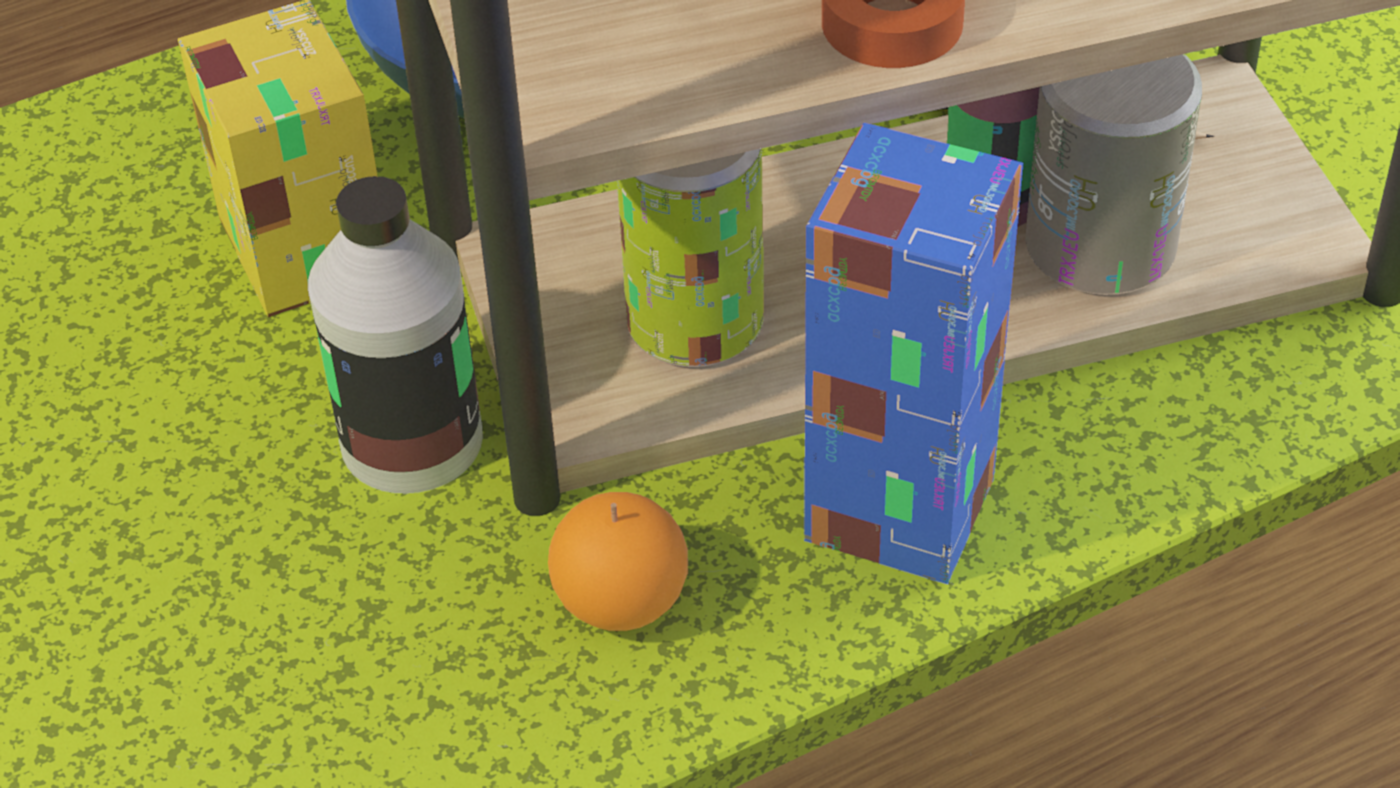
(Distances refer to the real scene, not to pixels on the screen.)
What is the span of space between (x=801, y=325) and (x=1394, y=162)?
0.287 metres

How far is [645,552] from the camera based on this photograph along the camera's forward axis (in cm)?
107.5

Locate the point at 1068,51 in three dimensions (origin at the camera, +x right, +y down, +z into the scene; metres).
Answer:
(0.155, -0.144, 1.056)

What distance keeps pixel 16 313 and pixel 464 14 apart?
416mm

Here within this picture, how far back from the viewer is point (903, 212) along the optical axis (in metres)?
0.997

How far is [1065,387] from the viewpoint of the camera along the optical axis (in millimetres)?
1201

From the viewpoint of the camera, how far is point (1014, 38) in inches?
41.78

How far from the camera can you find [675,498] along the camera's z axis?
1.161 metres

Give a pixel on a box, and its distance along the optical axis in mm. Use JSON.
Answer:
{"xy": [277, 141], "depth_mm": 1171}

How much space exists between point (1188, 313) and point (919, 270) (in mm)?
266

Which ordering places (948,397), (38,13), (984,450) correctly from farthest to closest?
(38,13) → (984,450) → (948,397)

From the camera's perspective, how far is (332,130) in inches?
46.49

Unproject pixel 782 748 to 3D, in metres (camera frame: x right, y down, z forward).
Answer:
(0.036, 0.153, 1.085)

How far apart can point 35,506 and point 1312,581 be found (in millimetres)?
1339

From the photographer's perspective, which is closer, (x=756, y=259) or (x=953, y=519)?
(x=953, y=519)

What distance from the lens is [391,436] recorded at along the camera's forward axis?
1.138m

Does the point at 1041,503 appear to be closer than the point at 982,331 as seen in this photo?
No

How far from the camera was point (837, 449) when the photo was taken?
108.5cm
